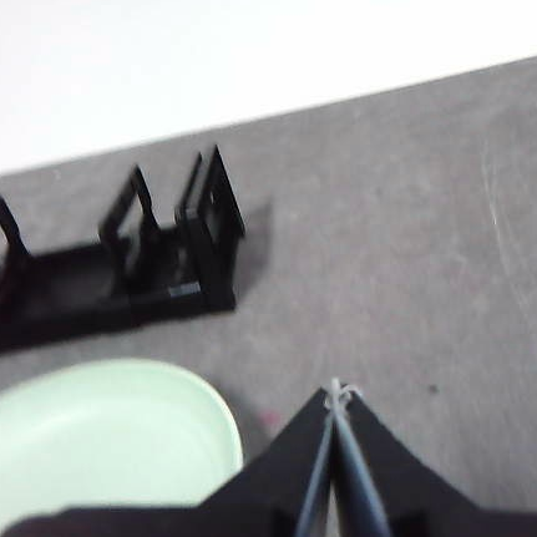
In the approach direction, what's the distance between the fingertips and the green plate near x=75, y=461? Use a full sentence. Ignoring sideways offset, the green plate near x=75, y=461 is ahead of the fingertips along the tool axis by 13.8 centimetres.
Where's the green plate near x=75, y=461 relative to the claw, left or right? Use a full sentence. With respect to the fingers, the green plate near x=75, y=461 is located on the left.
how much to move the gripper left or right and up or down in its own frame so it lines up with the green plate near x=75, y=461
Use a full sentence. The sideways and vertical offset from the gripper's axis to the green plate near x=75, y=461 is 14.3 centimetres to the left and 12.4 centimetres down.
